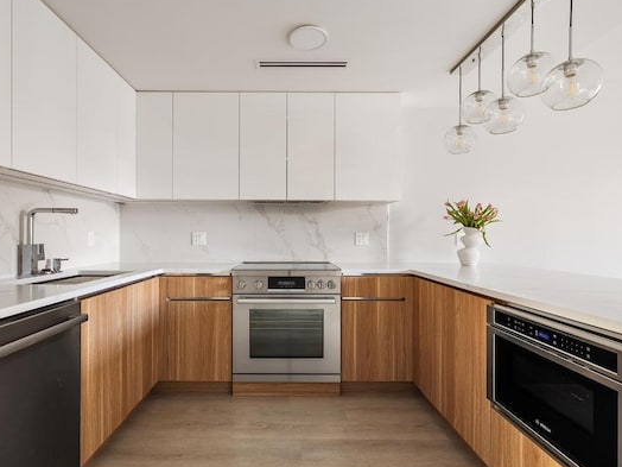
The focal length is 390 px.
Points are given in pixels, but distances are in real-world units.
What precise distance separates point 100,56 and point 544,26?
2481 millimetres

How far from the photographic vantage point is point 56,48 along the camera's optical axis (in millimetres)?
1806

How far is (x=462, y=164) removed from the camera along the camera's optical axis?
3.35 m

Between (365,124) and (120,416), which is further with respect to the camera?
(365,124)

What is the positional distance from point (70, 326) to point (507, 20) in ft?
7.94

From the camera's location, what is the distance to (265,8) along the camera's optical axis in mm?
1857

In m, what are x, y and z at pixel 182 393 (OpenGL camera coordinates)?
(-0.90, -1.11, -2.62)

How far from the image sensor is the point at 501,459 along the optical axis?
1.58 meters

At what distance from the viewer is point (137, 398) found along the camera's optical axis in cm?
216

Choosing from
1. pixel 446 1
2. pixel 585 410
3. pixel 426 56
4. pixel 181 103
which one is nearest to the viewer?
pixel 585 410

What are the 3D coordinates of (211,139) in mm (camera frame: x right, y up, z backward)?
(-753, 708, -2885)

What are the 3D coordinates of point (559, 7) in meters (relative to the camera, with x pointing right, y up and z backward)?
(1.17, 1.06, -1.92)

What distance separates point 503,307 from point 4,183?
2382 millimetres

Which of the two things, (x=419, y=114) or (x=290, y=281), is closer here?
(x=290, y=281)

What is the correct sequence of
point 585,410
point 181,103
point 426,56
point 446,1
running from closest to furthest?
point 585,410 < point 446,1 < point 426,56 < point 181,103

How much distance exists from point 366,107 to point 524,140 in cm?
141

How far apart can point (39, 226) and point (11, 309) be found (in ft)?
3.92

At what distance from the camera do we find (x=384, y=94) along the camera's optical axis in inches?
117

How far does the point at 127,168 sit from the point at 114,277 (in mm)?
1065

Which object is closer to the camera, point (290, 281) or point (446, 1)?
point (446, 1)

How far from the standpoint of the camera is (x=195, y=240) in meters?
3.19

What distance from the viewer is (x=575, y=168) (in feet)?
10.9

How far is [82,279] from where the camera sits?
218 centimetres
